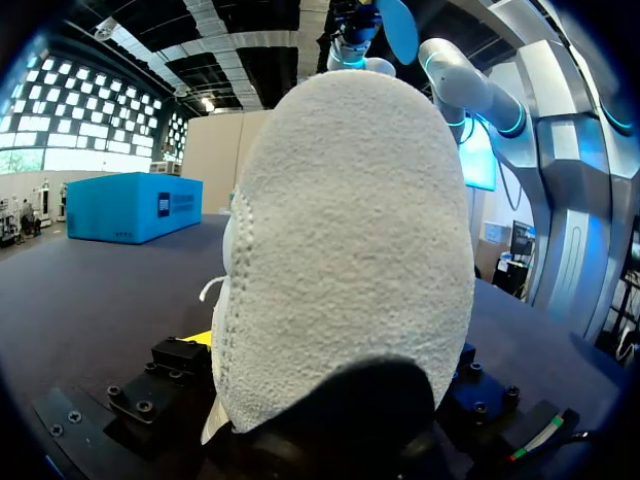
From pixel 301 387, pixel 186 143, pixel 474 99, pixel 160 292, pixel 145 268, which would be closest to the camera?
pixel 301 387

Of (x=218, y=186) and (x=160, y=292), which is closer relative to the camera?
(x=160, y=292)

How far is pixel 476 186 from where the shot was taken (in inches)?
57.66

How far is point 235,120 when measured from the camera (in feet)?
7.085

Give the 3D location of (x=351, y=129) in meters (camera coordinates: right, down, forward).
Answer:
(0.007, -0.026, 0.046)

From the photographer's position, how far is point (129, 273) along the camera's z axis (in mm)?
193

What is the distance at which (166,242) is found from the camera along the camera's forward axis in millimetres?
354

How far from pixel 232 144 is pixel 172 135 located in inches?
197.79

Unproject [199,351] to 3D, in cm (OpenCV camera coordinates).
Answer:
(-4.4, 4.0, 6.3)

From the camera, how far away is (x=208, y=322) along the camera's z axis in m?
0.146

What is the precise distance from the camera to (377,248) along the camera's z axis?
0.044m

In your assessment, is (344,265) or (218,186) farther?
(218,186)

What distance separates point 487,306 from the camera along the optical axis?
21.2 centimetres

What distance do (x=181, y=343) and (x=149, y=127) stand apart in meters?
7.389

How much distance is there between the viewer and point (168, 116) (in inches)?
186.14

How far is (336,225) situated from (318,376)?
1.27 inches

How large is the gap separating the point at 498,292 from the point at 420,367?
35.7cm

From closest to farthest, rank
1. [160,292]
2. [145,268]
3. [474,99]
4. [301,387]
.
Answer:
[301,387], [160,292], [145,268], [474,99]

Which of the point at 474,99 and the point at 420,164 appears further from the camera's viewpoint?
the point at 474,99

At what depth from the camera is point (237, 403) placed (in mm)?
42

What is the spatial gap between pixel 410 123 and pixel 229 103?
7.297 metres

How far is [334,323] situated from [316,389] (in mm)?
16

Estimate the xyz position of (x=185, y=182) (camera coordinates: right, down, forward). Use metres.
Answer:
(-0.366, -0.159, 0.500)
